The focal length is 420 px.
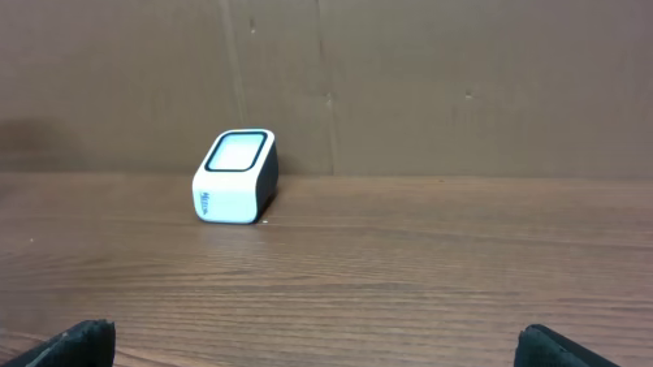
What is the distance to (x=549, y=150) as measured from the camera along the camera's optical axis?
22.03 inches

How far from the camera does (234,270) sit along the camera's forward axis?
446 mm

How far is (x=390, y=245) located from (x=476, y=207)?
0.134 meters

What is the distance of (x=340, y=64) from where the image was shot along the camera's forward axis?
0.584 m

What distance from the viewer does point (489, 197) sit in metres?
0.539

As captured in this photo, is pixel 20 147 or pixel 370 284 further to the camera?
pixel 20 147

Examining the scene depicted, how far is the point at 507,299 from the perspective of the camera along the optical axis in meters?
0.367

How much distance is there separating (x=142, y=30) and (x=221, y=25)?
0.450 ft

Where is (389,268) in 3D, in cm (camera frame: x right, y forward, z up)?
(6.3, 42.4, -8.6)

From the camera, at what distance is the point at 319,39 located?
22.71 inches

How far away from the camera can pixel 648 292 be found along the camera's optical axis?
36.0 centimetres

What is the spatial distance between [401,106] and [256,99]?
0.216 m

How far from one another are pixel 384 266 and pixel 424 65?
278 millimetres

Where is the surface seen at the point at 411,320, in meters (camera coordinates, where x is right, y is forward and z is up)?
(0.072, 0.355, -0.116)

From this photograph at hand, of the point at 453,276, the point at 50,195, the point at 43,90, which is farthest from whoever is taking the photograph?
the point at 43,90

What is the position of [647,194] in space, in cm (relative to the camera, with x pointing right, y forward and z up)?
(38.3, 50.8, -1.3)

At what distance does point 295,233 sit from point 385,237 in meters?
0.106

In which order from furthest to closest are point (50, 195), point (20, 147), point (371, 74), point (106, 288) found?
point (20, 147) → point (50, 195) → point (371, 74) → point (106, 288)

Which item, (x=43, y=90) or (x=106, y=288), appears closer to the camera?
(x=106, y=288)

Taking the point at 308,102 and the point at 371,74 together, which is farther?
the point at 308,102

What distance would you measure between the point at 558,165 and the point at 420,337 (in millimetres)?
358

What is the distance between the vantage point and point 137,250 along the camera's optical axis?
0.501 m

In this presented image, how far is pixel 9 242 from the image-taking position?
0.549 meters
